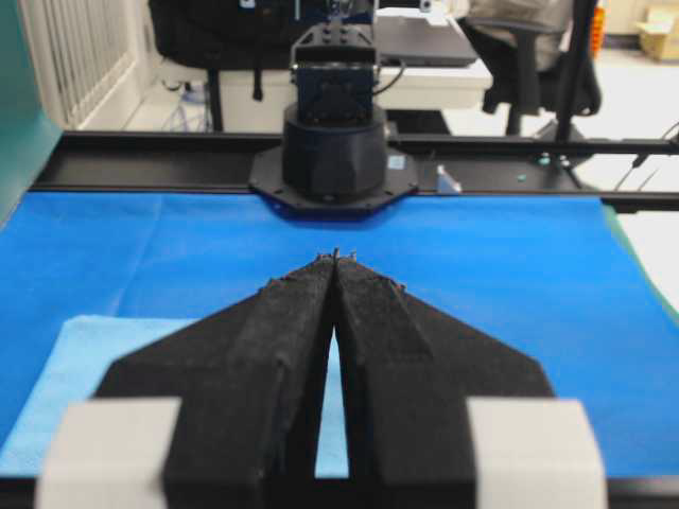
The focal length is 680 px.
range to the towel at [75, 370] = 101 mm
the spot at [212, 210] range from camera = 810 mm
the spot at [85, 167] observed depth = 896 mm
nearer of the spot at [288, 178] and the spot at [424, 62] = the spot at [288, 178]
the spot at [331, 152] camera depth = 735 mm
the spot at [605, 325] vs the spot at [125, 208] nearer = the spot at [605, 325]
